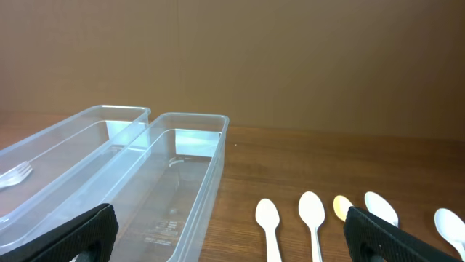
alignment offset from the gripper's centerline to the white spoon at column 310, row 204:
right: 4.6 in and down: 6.8 in
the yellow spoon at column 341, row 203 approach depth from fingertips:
8.1 in
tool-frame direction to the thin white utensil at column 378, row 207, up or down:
down
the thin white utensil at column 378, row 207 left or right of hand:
right
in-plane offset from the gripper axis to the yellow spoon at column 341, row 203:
right: 6.6 in and down: 6.9 in
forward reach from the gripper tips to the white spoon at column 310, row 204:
7.8 in
